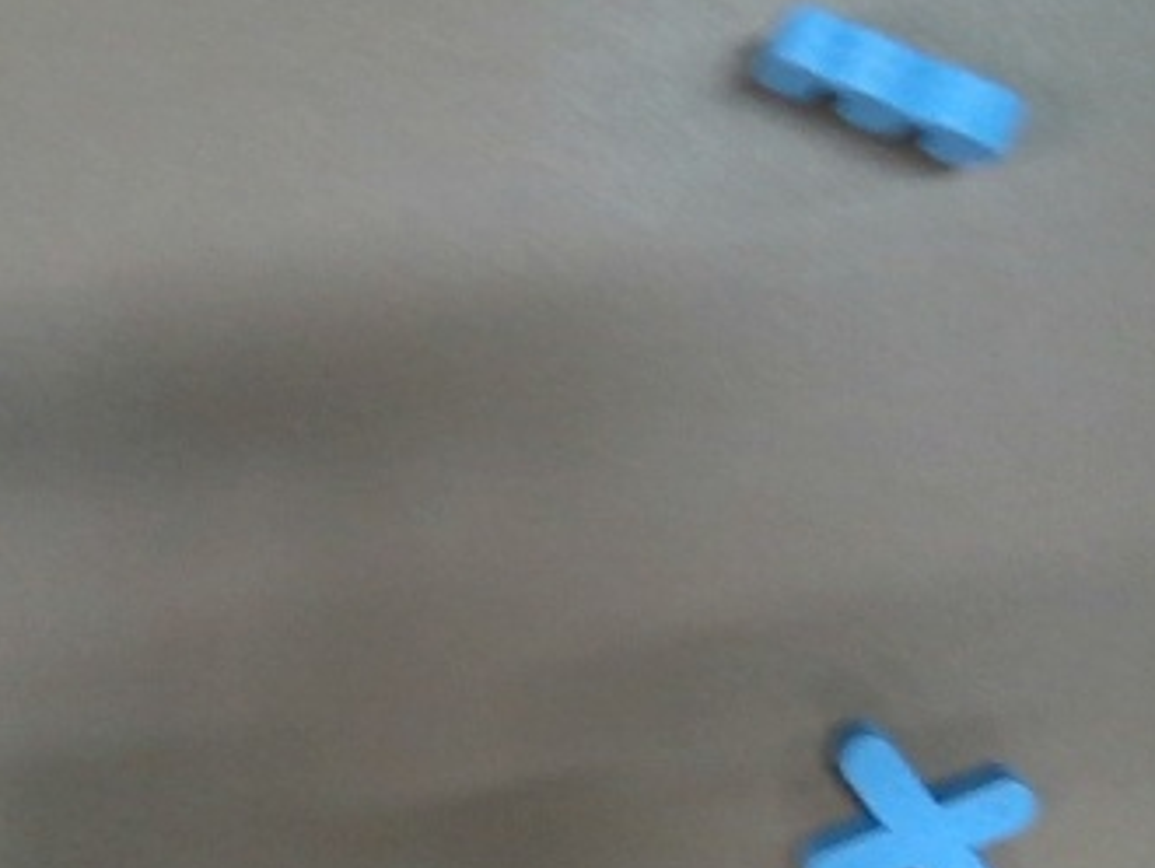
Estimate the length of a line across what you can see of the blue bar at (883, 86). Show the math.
True size ≈ 3.7 cm
Edge pixels: (765, 37), (1014, 141)
Size in the image = √((1014 - 765)² + (141 - 37)²) = 270 px
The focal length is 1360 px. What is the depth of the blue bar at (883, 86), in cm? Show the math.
Depth = focal length × true size / size in the image = 1360 × 3.7 / 270 = 18.6 cm
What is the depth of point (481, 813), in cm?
22.7
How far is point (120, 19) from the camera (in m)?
0.207
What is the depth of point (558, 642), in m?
0.221
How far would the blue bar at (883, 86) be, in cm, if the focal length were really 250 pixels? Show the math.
Depth = focal length × true size / size in the image = 250 × 3.7 / 270 = 3.4 cm
